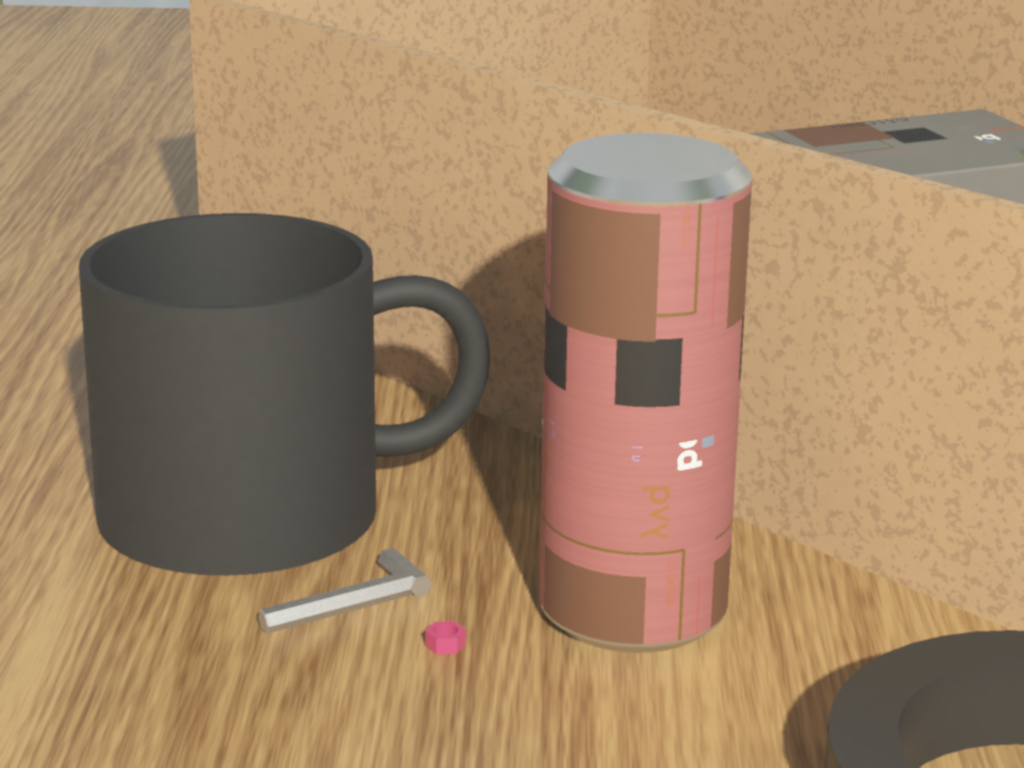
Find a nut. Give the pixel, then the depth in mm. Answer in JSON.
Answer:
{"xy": [445, 637], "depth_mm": 579}

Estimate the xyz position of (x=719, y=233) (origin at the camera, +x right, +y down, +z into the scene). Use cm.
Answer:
(5.2, -3.8, 53.8)

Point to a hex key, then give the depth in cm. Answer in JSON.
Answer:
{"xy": [351, 595], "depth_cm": 60.0}

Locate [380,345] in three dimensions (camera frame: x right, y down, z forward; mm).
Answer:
(-47, -14, 763)

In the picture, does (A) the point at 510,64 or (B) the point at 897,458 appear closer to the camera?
(B) the point at 897,458

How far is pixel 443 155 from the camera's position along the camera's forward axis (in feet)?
2.33

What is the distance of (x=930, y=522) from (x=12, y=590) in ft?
0.86

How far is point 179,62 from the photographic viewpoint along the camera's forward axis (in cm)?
118.3

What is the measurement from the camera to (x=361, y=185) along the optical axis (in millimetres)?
746

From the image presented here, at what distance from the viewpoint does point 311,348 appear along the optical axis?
60.5cm

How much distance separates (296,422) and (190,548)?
0.162 feet

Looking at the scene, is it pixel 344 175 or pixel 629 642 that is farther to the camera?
pixel 344 175

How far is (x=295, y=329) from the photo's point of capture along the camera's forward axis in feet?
1.97

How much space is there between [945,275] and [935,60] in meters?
0.31

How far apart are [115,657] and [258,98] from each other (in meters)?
0.27

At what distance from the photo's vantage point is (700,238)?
535 mm

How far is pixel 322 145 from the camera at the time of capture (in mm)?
756

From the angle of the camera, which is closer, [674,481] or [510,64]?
[674,481]

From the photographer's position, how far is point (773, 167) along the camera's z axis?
2.011ft
